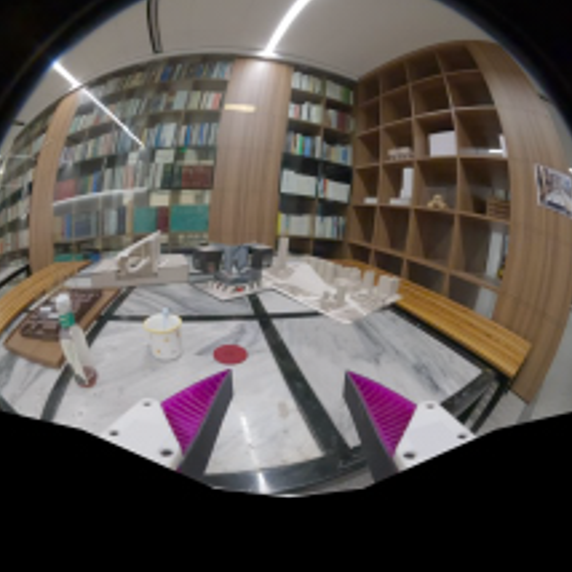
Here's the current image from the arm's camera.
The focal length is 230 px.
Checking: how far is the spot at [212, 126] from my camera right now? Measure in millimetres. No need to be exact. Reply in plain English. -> The scene depth at the spot at [212, 126] is 2046 mm.
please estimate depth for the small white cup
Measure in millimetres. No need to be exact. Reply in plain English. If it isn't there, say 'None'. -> The camera sees the small white cup at a depth of 485 mm.
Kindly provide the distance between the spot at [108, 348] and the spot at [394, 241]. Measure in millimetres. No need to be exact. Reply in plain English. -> Straight-line distance, the spot at [108, 348] to the spot at [394, 241]: 2787 mm.
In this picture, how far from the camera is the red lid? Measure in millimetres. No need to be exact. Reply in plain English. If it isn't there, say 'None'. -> The estimated depth of the red lid from the camera is 580 mm.
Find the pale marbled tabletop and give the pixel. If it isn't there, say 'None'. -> [284, 362]
